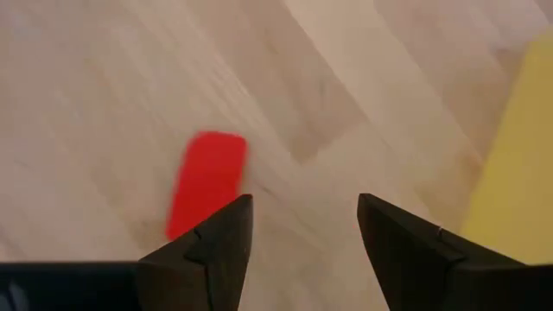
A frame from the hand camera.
- the point at (333, 195) distance from lens: 15.0 centimetres
- camera-to-point at (417, 116) distance: 15.7 centimetres
- depth at the point at (273, 278): 14.4 centimetres
- straight-line distance the point at (417, 116) to the point at (357, 79): 4.0 centimetres
- d(the point at (333, 195), the point at (210, 66)): 9.5 centimetres
- the point at (65, 64) distance to camera: 14.2 centimetres
